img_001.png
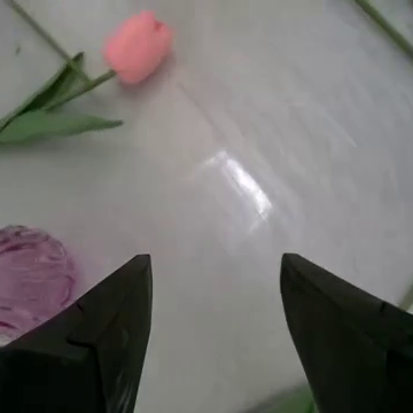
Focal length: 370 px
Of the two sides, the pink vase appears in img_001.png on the left.
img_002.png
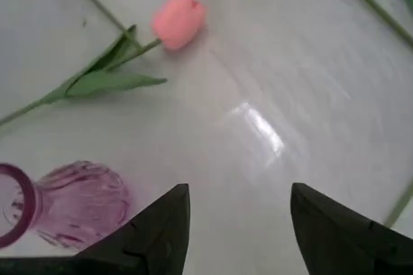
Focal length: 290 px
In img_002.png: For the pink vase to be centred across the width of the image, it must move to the right.
